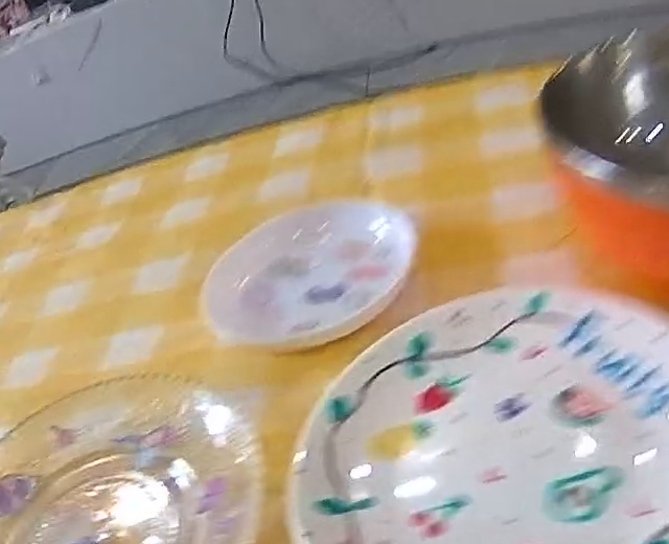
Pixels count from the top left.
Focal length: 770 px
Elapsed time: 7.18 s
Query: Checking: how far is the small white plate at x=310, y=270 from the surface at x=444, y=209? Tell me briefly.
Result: 6.7 centimeters
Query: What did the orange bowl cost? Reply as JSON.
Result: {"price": null, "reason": "can't tell from the photo"}
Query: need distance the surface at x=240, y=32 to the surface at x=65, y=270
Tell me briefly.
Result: ~123.9 centimeters
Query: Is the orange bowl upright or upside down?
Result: It is upright, with its open top facing up.
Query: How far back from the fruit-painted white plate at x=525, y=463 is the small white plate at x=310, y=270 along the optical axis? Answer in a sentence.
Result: My estimate is 11.8 centimeters.
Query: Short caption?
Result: Dishes on a checked tablecloth
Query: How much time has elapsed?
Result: 7.18 s
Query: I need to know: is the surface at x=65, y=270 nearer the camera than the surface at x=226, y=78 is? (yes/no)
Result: yes
